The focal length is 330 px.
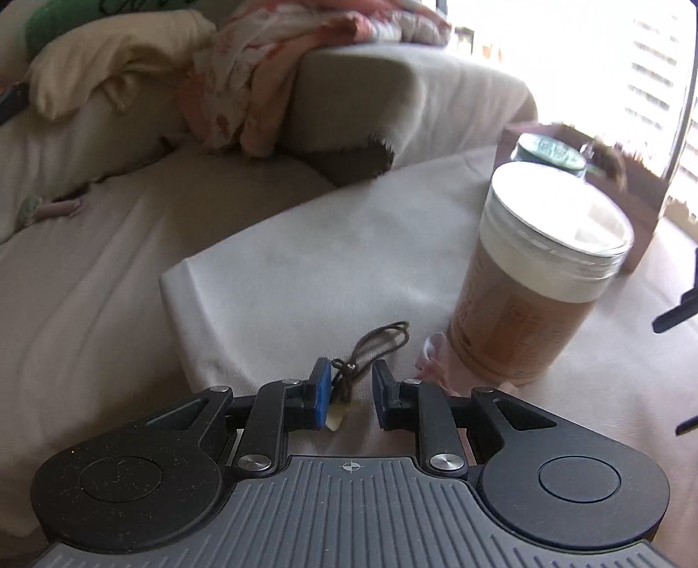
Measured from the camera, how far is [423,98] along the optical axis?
10.90 inches

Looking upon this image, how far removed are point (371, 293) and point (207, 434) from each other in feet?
0.53

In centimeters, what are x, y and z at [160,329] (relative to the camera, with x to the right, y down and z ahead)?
(-19.6, 4.2, 29.2)

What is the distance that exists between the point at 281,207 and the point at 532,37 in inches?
99.95

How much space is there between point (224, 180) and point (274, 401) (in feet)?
1.59

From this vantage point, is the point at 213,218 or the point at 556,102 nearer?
the point at 213,218

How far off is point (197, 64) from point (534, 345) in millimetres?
681

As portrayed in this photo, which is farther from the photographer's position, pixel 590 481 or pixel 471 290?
pixel 471 290

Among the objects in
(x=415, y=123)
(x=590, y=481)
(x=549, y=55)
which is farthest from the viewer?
(x=549, y=55)

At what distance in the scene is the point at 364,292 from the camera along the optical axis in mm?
219

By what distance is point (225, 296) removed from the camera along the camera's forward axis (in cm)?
21.4

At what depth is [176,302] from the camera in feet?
0.69

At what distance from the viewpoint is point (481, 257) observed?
142 millimetres

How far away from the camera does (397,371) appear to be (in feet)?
0.56

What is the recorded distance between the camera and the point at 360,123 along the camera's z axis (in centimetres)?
36.0

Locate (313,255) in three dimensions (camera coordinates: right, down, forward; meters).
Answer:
(-0.029, -0.025, 0.244)

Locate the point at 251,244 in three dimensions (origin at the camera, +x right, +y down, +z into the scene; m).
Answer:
(-0.080, -0.035, 0.253)

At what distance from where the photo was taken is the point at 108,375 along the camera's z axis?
25.7 centimetres

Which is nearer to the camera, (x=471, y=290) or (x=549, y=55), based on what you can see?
(x=471, y=290)

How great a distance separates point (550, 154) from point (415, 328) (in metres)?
0.18

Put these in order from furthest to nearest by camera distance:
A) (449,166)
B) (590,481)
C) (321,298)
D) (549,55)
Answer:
1. (549,55)
2. (449,166)
3. (321,298)
4. (590,481)

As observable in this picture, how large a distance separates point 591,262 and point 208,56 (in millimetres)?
648

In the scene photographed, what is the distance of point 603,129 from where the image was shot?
5.220 ft
